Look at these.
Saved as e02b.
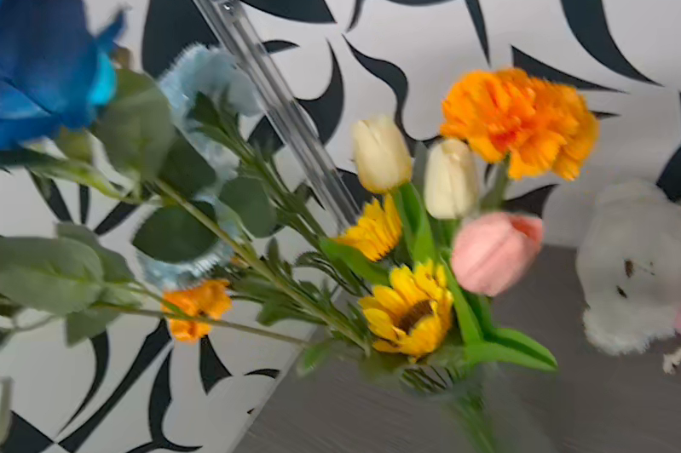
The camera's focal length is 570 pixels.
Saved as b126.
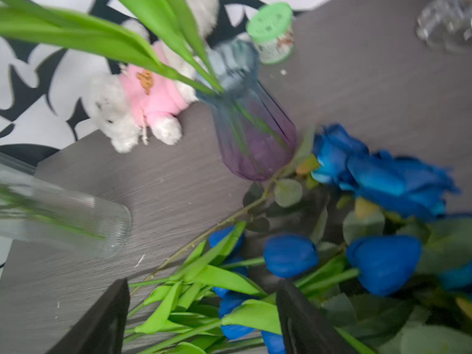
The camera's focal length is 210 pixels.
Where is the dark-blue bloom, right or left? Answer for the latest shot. Right.
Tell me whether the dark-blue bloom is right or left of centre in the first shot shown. Left.
